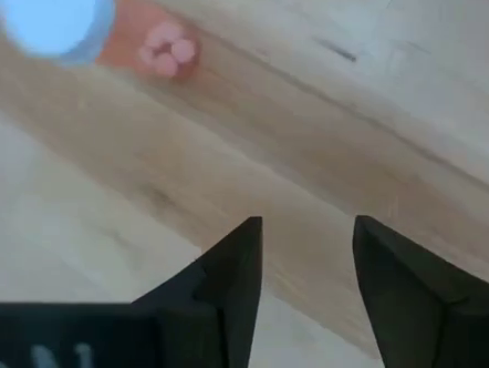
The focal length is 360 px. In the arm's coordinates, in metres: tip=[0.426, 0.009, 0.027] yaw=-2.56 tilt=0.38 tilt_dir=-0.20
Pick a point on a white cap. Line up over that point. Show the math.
White cap: at (54, 1)
Going straight down, the gripper lands at: (326, 209)
Gap right in the image: about -0.055 m
Gap up in the image: about 0.060 m
Image right, in the arm's axes = (cos(yaw), sin(yaw)) = (cos(-2.56), sin(-2.56)) = (-0.836, -0.549)
Image up, in the arm's axes = (-sin(yaw), cos(yaw)) = (0.549, -0.836)
Move = gap right * image right + gap up * image up = -0.055 * (-0.836, -0.549) + 0.060 * (0.549, -0.836) = (0.079, -0.020) m
Target = tip + move = (0.426, 0.009) + (0.079, -0.020) = (0.505, -0.011) m
Length of the move = sqrt(0.079^2 + (-0.020)^2) = 0.081 m
Lined up before moving (within 0.02 m)? 0.081 >= 0.02, so no
